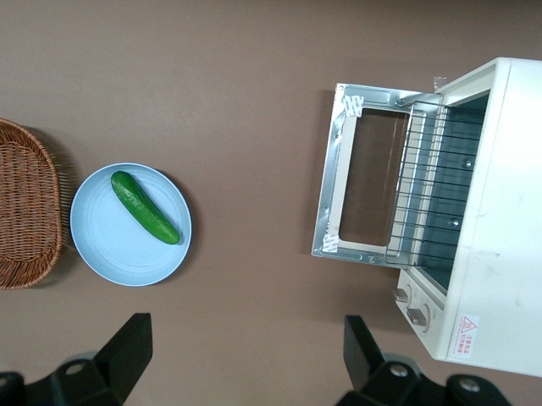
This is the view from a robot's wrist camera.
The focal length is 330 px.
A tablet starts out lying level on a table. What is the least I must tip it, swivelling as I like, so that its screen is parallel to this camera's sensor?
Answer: 9°
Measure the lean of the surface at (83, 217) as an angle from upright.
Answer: 63°
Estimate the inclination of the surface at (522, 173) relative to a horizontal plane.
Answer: 1°
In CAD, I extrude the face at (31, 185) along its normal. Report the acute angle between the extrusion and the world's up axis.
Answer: 0°
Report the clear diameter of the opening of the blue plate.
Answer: 0.21 meters
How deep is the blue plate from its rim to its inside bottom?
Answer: 0.02 meters
